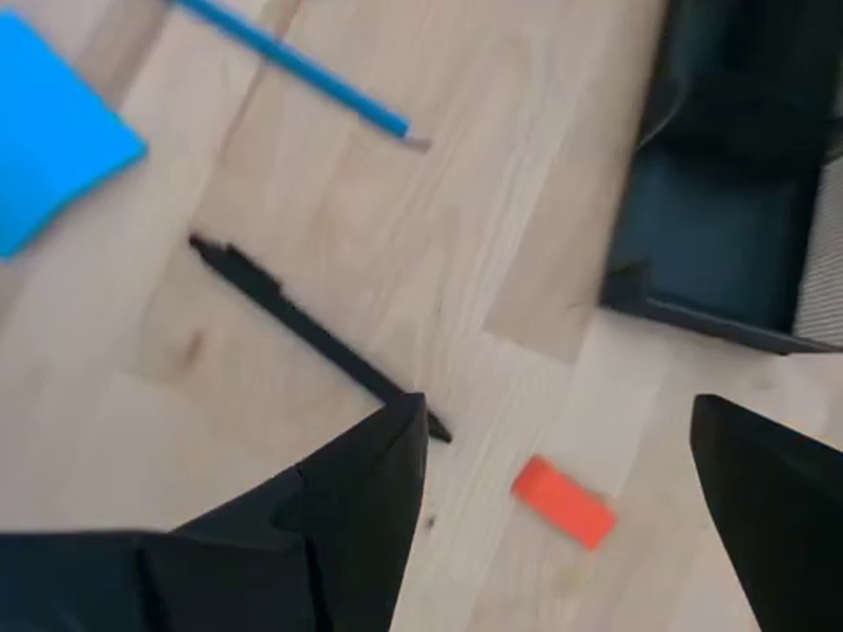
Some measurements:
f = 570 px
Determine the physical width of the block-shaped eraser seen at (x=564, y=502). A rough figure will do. I'd estimate 21 mm.
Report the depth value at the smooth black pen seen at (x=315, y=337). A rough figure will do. The camera is 254 mm from the smooth black pen seen at (x=315, y=337).
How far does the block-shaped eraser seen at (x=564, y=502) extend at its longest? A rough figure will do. Best guess, 51 mm.
